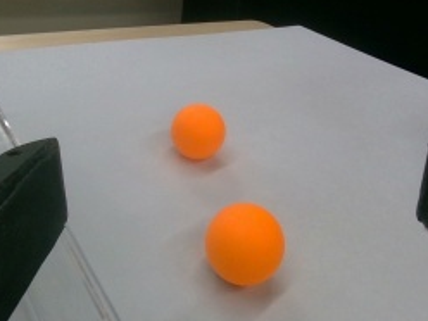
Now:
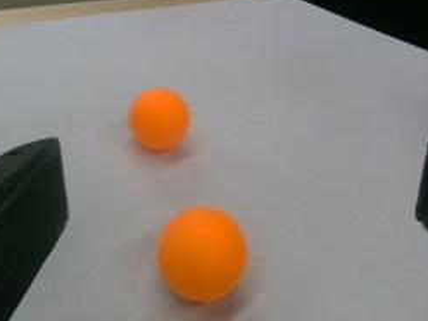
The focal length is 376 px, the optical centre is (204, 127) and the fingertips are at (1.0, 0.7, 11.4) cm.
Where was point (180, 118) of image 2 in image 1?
[218, 130]
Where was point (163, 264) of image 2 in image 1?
[210, 252]
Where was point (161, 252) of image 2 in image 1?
[209, 241]
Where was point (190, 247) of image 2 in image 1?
[237, 234]
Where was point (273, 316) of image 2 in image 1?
[307, 303]
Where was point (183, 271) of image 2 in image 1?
[229, 258]
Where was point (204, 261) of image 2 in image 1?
[250, 247]
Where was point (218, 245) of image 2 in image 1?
[260, 236]
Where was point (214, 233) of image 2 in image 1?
[257, 225]
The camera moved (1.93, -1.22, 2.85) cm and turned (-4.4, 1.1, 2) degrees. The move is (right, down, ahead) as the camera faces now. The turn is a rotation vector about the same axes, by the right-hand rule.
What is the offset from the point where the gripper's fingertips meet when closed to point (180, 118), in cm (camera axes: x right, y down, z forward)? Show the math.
Same point in image 1: (218, 130)
Lens distortion: small
With the camera's turn undone = (218, 130) rotated by (4.4, -1.1, -2) degrees = (210, 101)
Shift in x = 210 − 180 = 30 px
Pixels from centre = 210 − 204 = 6 px
Depth = (focal length × move right − pixels from centre × move ahead) ÷ shift = (376 × 1.93 − 6 × 2.85) ÷ 30 = (725.68 − 17.1) ÷ 30 = 708.58 ÷ 30 = 23.6 cm
Right of the camera = (x − centre x) × depth ÷ focal length = (180 − 204) × 23.6 ÷ 376 = -1.5 cm
Down from the camera = (y − centre y) × depth ÷ focal length = (118 − 127) × 23.6 ÷ 376 = -0.6 cm
Offset = (right, down, depth) − fingertips = (-1.5, -0.6, 23.6) − (1.0, 0.7, 11.4) = (-2.5, -1.3, 12.2) cm
Would closing now pinch that exact spot? no
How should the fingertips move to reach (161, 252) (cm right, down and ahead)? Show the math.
Same point in image 1: (209, 241)
Lens distortion: small
With the camera's turn undone = (209, 241) rotated by (4.4, -1.1, -2) degrees = (205, 210)
Shift in x = 205 − 161 = 44 px
Pixels from centre = 205 − 204 = 1 px
Depth = (focal length × move right − pixels from centre × move ahead) ÷ shift = (376 × 1.93 − 1 × 2.85) ÷ 44 = (725.68 − 2.85) ÷ 44 = 722.83 ÷ 44 = 16.4 cm
Right of the camera = (x − centre x) × depth ÷ focal length = (161 − 204) × 16.4 ÷ 376 = -1.9 cm
Down from the camera = (y − centre y) × depth ÷ focal length = (252 − 127) × 16.4 ÷ 376 = 5.5 cm
Offset = (right, down, depth) − fingertips = (-1.9, 5.5, 16.4) − (1.0, 0.7, 11.4) = (-2.9, 4.8, 5.0) cm
Would closing now pinch that exact spot? no
